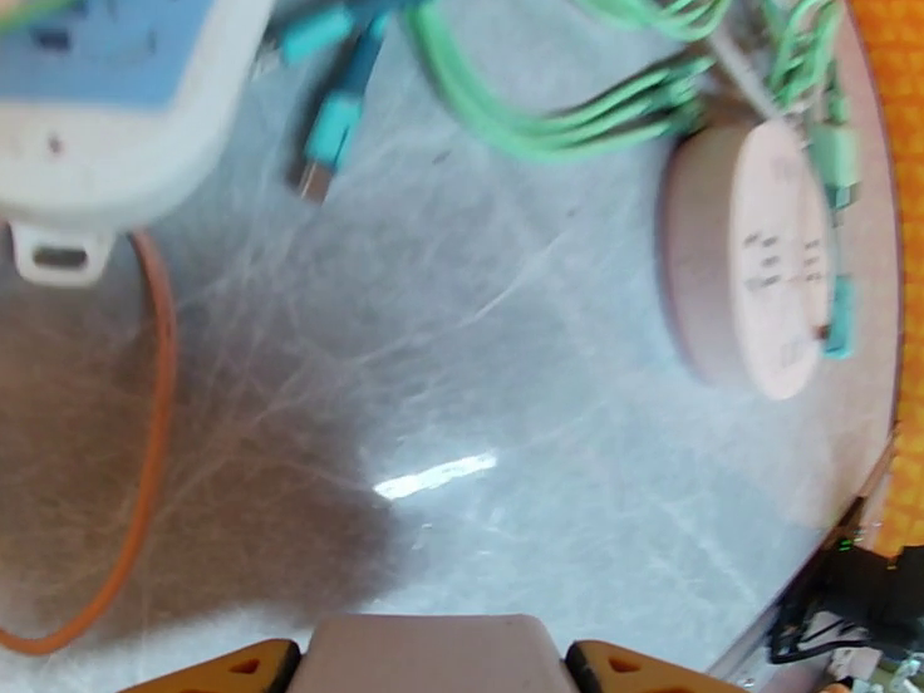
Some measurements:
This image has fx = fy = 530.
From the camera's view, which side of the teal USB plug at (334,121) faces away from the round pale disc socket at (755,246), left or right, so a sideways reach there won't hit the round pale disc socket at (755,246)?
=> Left
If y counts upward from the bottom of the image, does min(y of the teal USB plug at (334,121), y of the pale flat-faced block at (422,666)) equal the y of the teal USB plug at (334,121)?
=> No
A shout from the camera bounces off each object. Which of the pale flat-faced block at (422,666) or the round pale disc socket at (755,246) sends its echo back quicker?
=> The pale flat-faced block
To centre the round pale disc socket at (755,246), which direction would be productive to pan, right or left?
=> Right
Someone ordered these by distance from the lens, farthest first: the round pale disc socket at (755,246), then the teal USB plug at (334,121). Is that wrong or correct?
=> Correct
